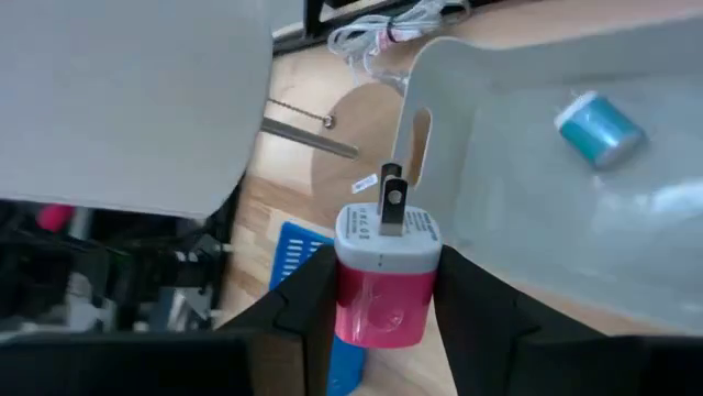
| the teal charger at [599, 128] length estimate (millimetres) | 44 |
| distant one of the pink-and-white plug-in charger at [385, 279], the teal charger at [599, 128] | teal charger |
